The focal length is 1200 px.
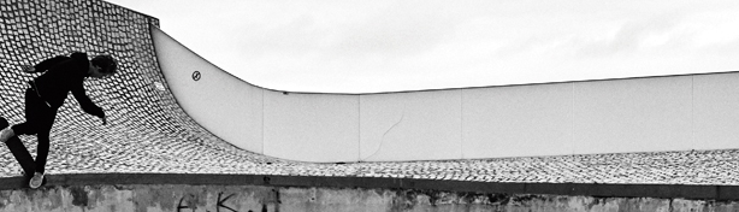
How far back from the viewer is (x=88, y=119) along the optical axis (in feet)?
54.2

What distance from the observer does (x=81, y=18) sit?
19182mm

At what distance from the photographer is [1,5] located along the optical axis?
59.7ft

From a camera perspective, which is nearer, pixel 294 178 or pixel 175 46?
pixel 294 178

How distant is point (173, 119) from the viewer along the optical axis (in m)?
18.3

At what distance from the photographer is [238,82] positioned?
19.0 m

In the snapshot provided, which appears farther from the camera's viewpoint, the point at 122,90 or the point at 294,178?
the point at 122,90

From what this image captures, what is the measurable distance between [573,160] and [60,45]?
314 inches

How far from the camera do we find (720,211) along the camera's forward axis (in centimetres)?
1038

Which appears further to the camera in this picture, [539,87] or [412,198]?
[539,87]

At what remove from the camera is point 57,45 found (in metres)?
18.1

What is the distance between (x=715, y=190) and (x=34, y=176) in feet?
18.9

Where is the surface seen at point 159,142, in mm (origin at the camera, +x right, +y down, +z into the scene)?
(-2831, 496, 16204)

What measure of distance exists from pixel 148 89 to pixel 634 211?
9.85m

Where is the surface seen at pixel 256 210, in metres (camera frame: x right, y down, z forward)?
(-1.20, 1.11, 12.75)

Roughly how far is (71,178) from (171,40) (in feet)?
26.7

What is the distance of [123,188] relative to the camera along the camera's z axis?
39.8 ft

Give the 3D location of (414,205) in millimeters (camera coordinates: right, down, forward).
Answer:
(473, 1040, 12549)

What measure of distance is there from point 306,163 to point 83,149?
16.8ft

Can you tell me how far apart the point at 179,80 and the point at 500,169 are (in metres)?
7.11

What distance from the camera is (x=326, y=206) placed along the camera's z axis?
12769 mm
